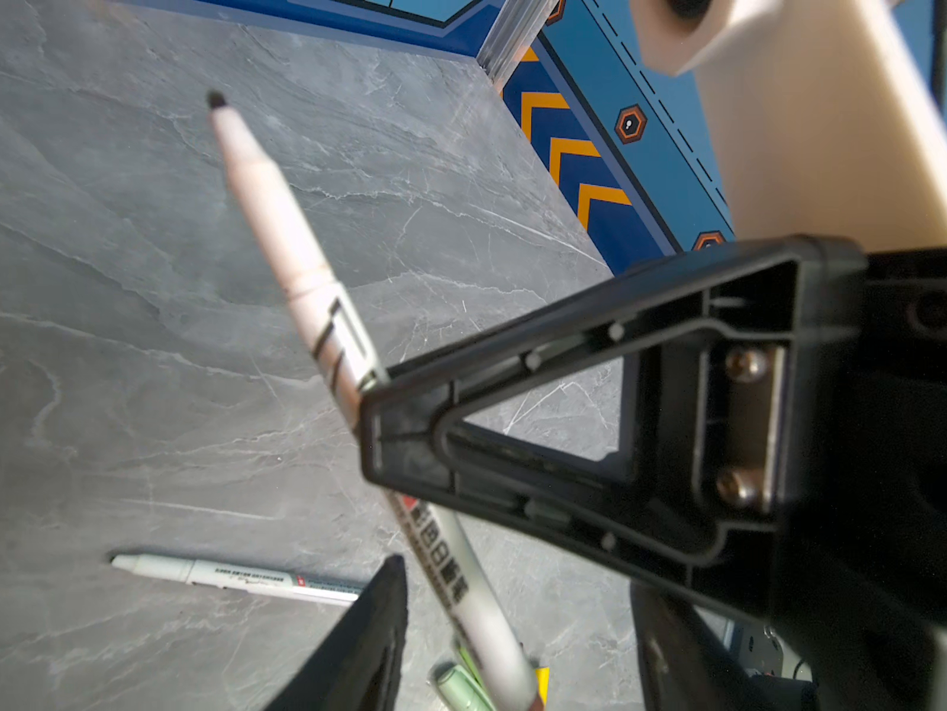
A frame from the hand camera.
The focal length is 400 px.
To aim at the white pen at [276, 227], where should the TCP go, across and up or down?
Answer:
Left 1.6 in, then up 3.0 in.
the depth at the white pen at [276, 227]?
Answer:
Roughly 2.6 in.
